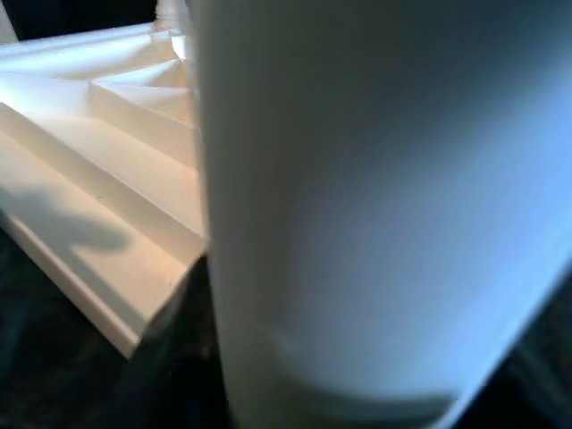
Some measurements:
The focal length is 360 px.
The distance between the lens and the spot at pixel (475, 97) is 4.1 cm.
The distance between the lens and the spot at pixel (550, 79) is 4.2 cm.
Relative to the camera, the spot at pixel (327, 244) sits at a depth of 4.9 cm.
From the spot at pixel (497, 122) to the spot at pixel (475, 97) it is 0.5 cm.
